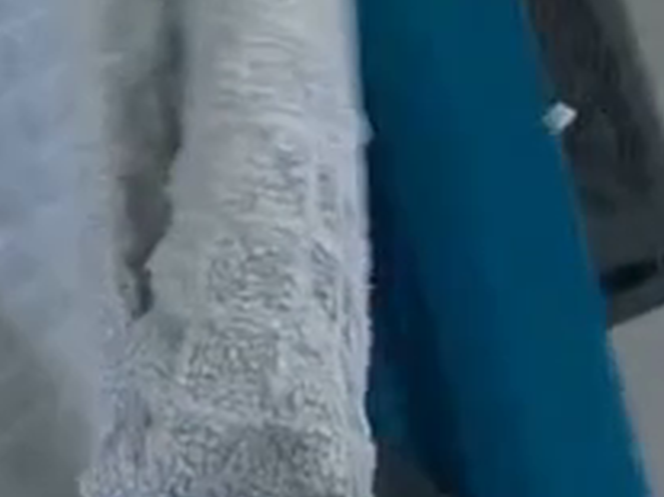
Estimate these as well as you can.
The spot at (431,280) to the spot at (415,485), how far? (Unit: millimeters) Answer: ~100 mm
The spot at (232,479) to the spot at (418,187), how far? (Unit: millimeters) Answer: ~108 mm
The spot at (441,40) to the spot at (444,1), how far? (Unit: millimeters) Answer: ~8 mm
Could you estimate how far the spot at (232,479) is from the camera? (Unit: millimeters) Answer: ~94 mm
